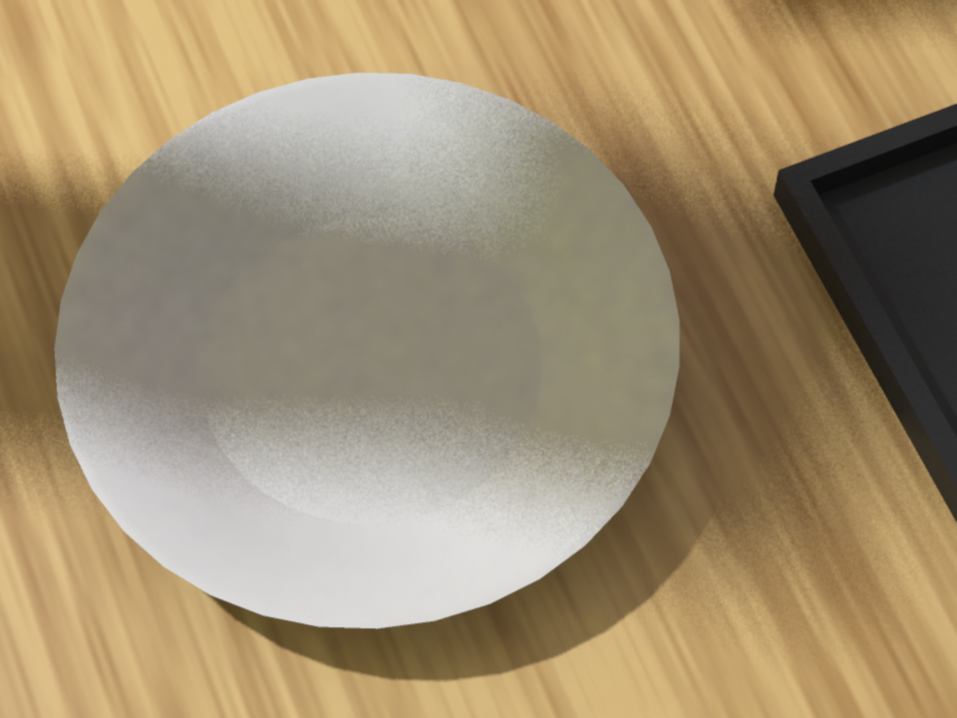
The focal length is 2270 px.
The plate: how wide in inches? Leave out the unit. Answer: 6
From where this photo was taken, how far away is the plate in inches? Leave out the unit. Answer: 24
